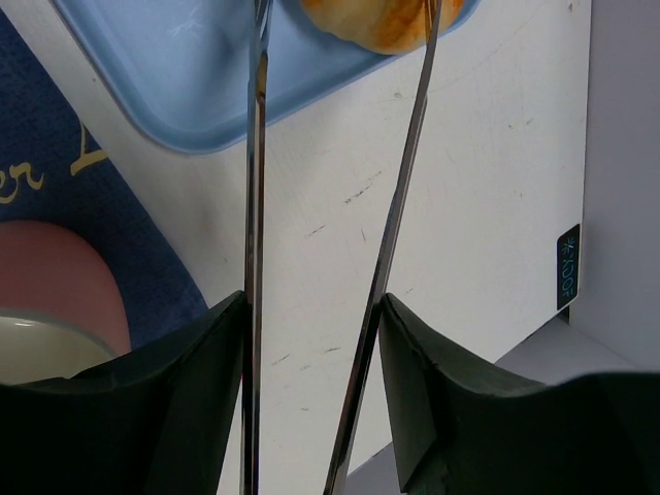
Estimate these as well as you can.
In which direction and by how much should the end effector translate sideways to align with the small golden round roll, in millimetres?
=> Just about 32 mm right.
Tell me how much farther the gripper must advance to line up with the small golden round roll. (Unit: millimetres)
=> Around 126 mm forward.
